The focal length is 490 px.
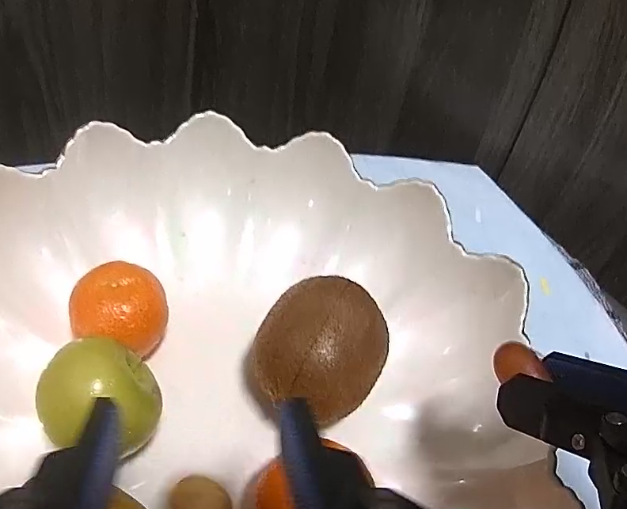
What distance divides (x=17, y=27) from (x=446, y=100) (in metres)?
0.393

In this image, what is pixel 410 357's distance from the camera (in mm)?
240

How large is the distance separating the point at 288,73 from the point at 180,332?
1.226 ft

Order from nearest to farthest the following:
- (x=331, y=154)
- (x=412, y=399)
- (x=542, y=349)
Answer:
1. (x=412, y=399)
2. (x=331, y=154)
3. (x=542, y=349)

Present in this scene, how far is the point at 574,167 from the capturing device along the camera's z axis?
0.397 m

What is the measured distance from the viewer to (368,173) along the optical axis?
0.371 meters

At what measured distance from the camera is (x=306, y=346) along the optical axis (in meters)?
0.184

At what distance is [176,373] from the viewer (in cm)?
20.9

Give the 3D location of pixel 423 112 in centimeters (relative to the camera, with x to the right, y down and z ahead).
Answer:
(11.2, -13.7, 45.5)

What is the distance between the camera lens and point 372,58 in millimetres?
452

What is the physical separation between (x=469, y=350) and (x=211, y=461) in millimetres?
130

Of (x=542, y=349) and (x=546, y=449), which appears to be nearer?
(x=546, y=449)

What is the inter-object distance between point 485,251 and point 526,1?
21.7 cm

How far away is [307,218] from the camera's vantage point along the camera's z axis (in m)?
0.263

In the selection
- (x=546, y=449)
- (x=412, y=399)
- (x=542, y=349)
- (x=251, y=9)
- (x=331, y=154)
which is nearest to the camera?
(x=546, y=449)

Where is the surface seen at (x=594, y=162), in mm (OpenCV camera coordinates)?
(259, -84, 383)

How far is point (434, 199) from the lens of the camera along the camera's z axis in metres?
0.248

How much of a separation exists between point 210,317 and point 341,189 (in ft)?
0.318

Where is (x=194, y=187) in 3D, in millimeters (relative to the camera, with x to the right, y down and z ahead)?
(-62, -36, 249)

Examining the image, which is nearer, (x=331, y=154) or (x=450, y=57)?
(x=331, y=154)

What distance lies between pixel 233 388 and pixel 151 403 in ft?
0.178

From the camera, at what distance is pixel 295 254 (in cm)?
26.3
